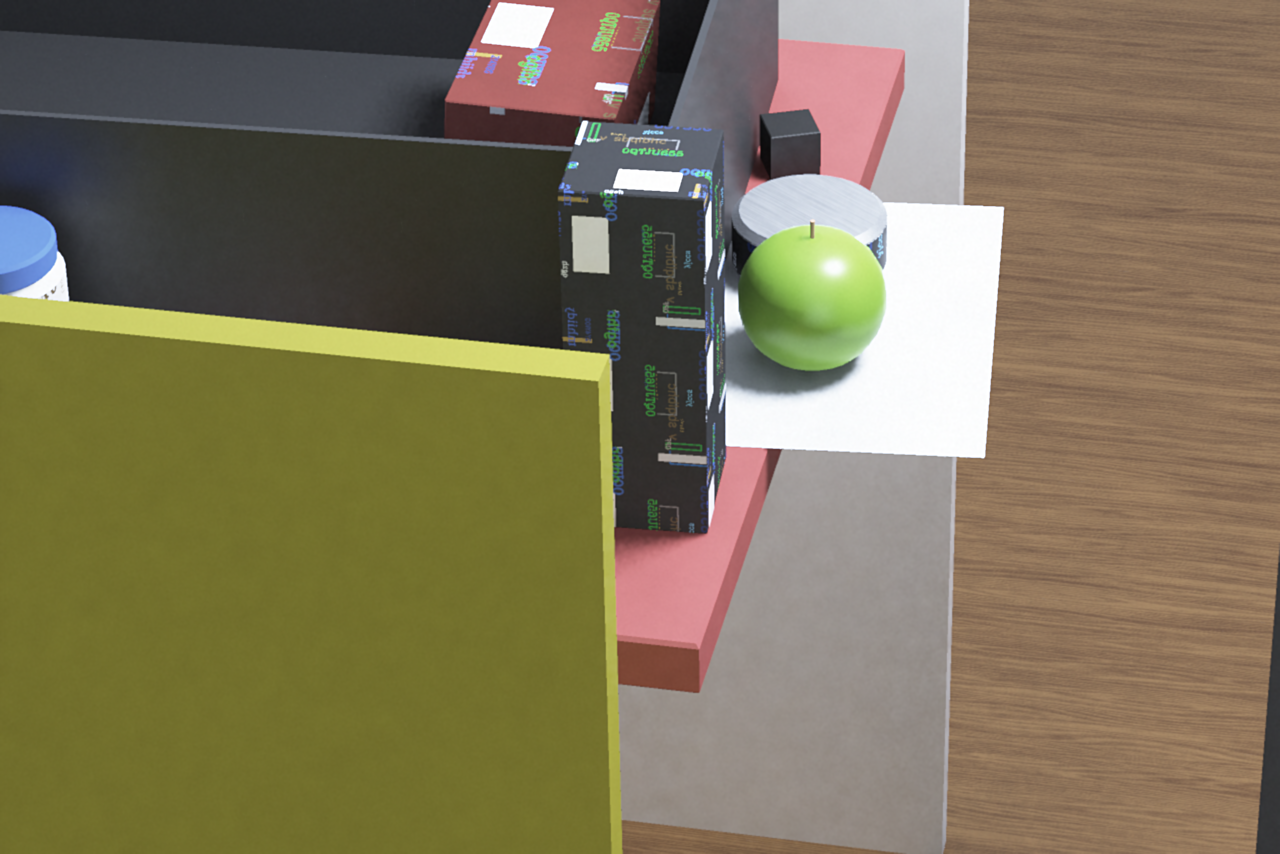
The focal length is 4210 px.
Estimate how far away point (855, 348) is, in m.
2.191
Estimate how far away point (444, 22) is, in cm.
250.0
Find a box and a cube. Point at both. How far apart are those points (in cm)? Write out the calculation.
Box: at (651, 309), depth ≈ 202.4 cm
Cube: at (790, 144), depth ≈ 237.6 cm
Difference in the image plane ≈ 13.0 cm
Depth difference = 237.6 − 202.4 = 35.2 cm
Straight-line distance = √(difference in the image plane² + depth difference²) = √(13.0² + 35.2²) = 37.5 cm
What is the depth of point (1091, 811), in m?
3.128
